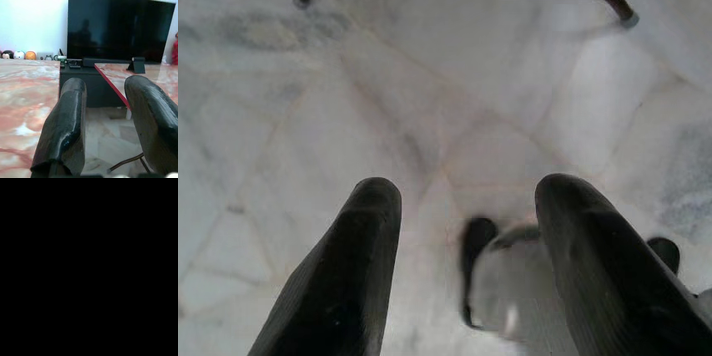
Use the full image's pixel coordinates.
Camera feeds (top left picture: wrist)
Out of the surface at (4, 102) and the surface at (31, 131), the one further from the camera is the surface at (4, 102).
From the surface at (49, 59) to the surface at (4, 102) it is 1.14m.
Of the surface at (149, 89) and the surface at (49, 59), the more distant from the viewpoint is the surface at (49, 59).
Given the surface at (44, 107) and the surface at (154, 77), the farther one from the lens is the surface at (154, 77).
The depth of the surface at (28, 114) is 0.33m.
